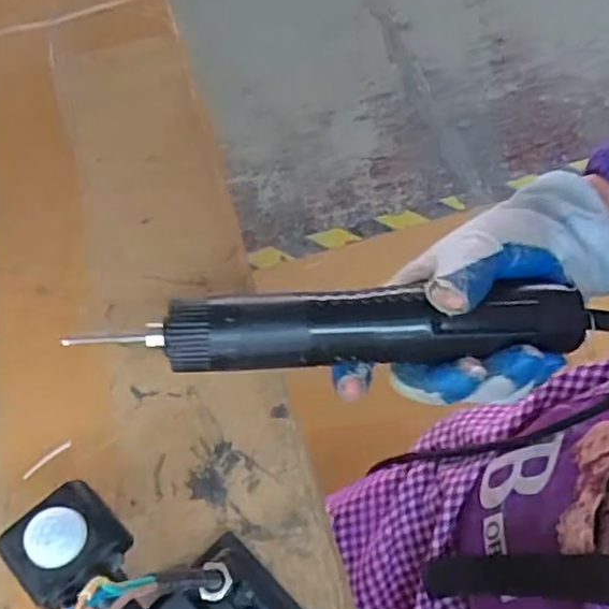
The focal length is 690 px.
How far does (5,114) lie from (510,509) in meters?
0.43

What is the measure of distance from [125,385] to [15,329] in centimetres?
7.2

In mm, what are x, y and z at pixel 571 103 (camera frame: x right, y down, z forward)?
(613, -458, 1567)

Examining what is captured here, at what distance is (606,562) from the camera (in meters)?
0.34

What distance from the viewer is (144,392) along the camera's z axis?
1.206 feet

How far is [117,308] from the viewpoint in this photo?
0.39 metres

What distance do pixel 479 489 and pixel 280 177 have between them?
1.12 metres

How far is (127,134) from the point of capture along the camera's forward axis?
45.7 cm

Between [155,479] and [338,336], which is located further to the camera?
[155,479]

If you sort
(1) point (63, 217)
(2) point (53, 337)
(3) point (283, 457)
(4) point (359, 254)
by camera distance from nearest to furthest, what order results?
(3) point (283, 457) → (2) point (53, 337) → (1) point (63, 217) → (4) point (359, 254)

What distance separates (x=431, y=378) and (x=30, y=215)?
26.7 cm

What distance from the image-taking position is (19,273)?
0.40m

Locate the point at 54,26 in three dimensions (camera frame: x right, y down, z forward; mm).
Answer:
(-179, -199, 509)

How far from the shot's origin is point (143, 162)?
1.465 feet

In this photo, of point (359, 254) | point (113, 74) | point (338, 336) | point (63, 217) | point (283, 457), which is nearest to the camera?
point (338, 336)

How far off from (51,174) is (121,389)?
16.3cm

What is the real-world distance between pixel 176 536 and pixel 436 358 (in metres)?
0.15

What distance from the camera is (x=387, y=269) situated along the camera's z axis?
1367 millimetres

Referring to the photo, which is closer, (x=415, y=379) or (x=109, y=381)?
(x=415, y=379)

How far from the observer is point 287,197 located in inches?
57.99

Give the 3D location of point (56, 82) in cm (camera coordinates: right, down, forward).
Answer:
(-16.9, -15.1, 48.2)

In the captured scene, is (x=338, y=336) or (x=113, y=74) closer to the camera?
(x=338, y=336)

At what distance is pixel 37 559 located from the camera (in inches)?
10.61
